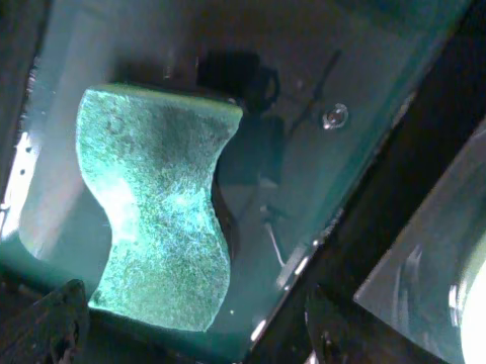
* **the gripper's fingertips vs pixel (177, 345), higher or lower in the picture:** higher
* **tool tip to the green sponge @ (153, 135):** 6.9 cm
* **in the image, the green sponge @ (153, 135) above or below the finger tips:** above
